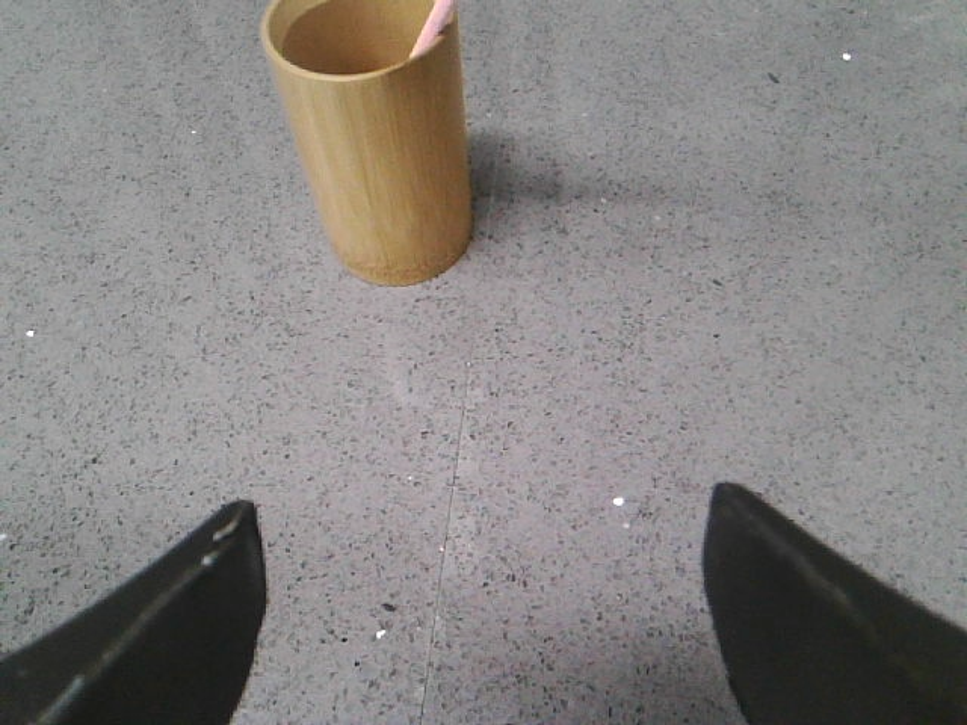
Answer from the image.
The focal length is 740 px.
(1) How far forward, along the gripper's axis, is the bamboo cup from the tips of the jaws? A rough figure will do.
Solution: 208mm
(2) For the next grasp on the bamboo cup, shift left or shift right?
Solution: Left
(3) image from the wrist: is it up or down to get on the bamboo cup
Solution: Up
